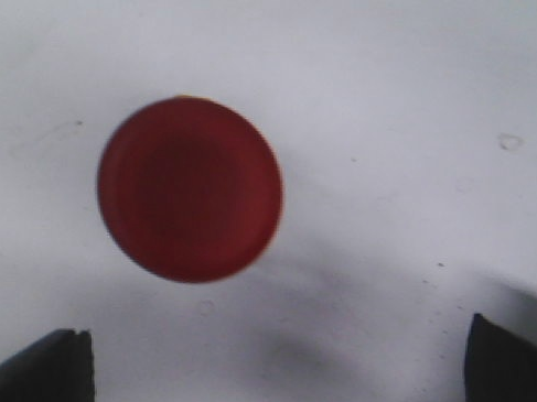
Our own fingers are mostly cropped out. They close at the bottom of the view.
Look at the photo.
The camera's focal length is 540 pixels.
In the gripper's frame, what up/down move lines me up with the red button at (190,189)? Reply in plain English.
The up/down offset of the red button at (190,189) from the tool axis, in the gripper's frame, is 0.043 metres up.
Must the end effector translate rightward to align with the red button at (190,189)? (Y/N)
N
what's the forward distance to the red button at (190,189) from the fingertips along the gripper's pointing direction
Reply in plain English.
In the pointing direction, the distance still to close between the jaws and the red button at (190,189) is 0.009 metres.
